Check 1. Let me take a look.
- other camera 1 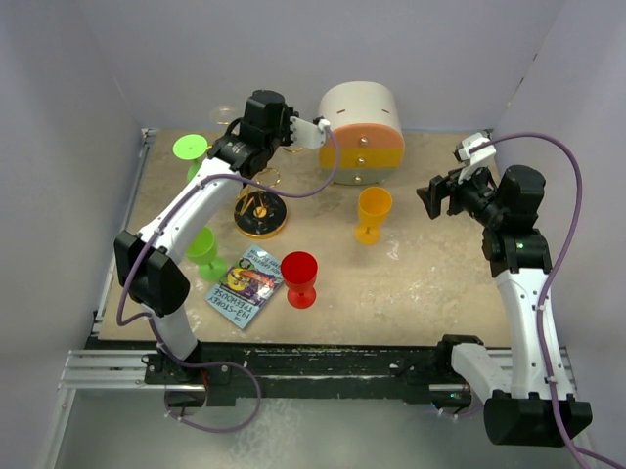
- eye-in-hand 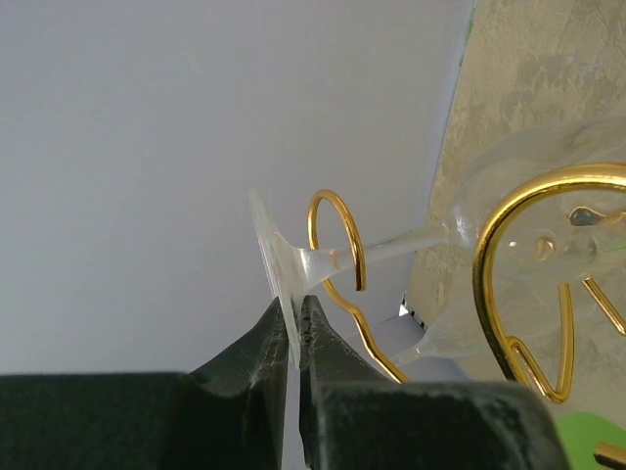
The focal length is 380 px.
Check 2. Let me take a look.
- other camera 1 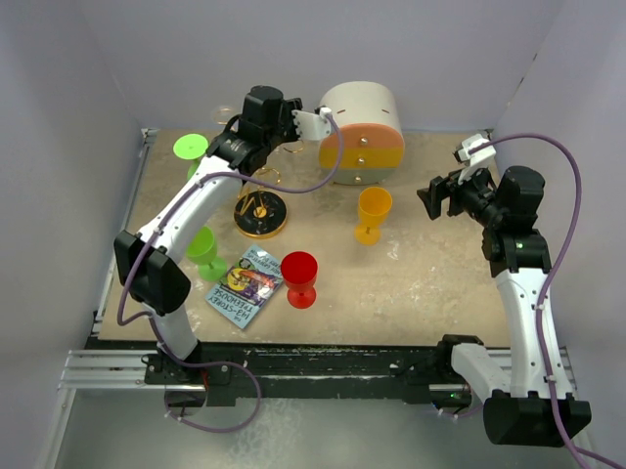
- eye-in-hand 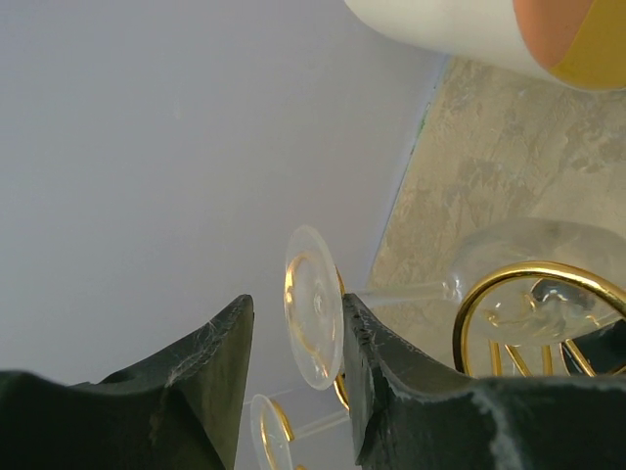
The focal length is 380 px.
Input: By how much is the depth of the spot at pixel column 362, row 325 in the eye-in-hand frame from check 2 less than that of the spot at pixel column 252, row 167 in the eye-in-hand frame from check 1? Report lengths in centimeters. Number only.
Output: 32.7
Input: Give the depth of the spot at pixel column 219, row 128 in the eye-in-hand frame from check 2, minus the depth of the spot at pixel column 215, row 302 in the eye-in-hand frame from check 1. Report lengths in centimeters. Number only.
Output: -13.3
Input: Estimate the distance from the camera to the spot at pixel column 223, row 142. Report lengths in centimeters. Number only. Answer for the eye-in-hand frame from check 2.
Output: 40.5
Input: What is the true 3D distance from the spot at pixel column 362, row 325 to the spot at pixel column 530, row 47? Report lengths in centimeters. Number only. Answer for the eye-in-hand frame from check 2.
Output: 17.0
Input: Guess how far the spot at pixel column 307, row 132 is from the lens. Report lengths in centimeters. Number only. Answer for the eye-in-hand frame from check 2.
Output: 44.7
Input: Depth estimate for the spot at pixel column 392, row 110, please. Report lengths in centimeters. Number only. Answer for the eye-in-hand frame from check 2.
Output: 48.4
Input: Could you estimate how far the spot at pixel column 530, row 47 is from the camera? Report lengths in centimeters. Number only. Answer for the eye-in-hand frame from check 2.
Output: 18.5
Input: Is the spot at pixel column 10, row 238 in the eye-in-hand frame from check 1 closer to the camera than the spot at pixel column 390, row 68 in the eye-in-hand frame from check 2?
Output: yes
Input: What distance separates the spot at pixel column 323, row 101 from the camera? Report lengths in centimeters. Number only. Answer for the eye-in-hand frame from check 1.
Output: 42.1
